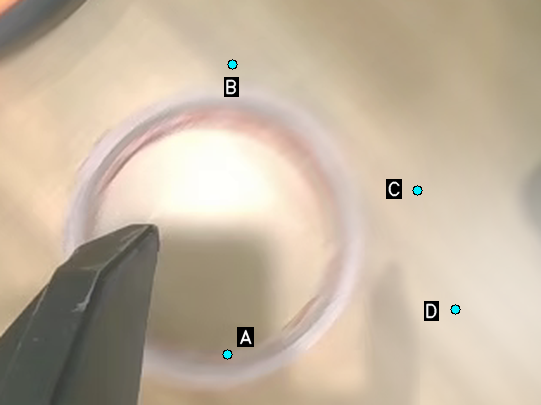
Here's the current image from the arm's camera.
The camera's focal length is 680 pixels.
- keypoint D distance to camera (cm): 22.2
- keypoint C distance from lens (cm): 22.4
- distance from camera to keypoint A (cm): 21.3
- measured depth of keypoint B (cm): 22.0
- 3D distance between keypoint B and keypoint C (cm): 7.3
